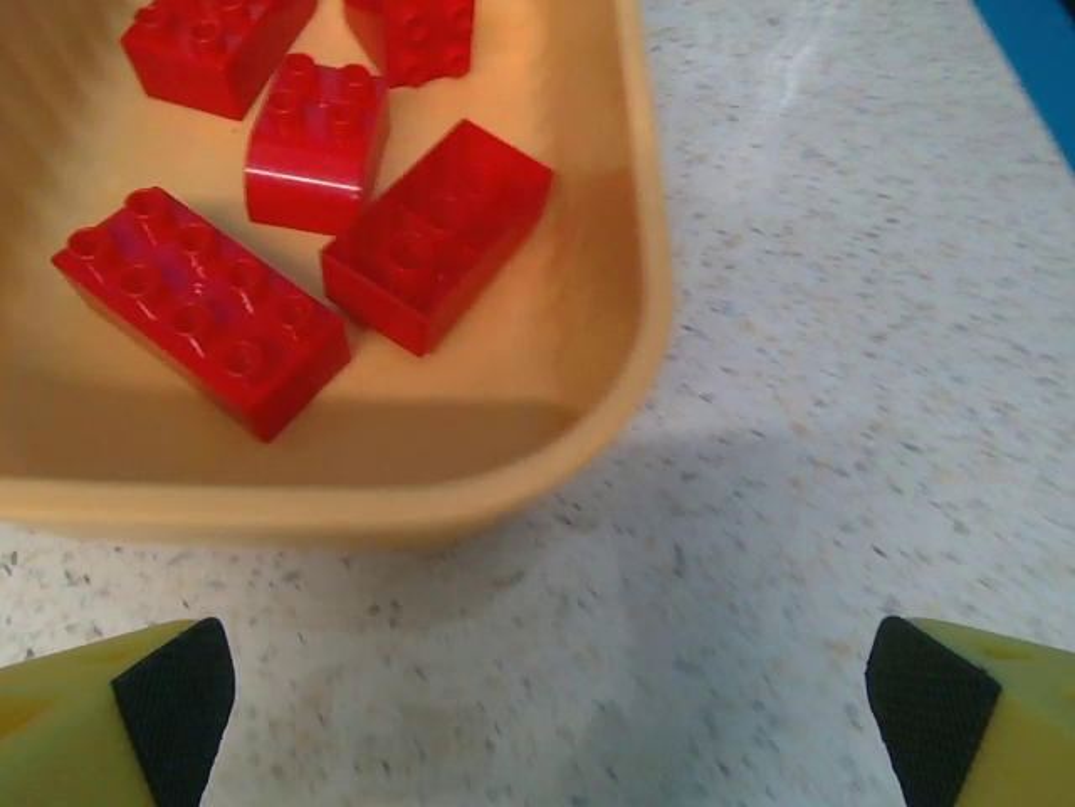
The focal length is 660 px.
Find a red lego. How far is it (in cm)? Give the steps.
Pixel: (220, 310)
Edges: (105, 221), (317, 392)
Apparent span = sqrt((317 - 105)^2 + (392 - 221)^2) = 272 px
Real span: about 6.5 cm
Depth = focal length * real span / apparent span = 660 * 6.5 / 272 = 15.8 cm
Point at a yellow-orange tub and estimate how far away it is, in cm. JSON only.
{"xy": [422, 456], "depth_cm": 16.7}
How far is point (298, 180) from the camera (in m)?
0.180
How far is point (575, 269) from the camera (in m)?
0.179
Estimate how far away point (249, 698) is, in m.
0.141
